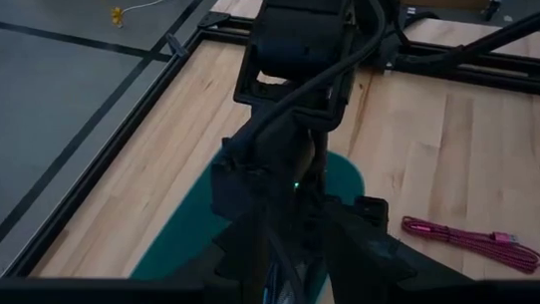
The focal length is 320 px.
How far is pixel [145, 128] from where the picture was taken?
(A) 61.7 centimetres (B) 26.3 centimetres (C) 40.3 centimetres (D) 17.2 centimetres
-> A
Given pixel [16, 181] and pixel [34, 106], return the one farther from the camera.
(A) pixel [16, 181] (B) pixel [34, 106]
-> B
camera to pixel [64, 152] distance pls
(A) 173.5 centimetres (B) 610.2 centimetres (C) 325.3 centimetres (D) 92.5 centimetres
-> A
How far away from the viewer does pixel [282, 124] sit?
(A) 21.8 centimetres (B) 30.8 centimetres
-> A
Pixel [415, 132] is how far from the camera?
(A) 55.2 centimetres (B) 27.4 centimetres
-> A
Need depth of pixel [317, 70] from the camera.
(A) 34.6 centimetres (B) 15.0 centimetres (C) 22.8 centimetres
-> C
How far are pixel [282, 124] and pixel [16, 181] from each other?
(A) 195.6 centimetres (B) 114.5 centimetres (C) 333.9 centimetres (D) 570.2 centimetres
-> A
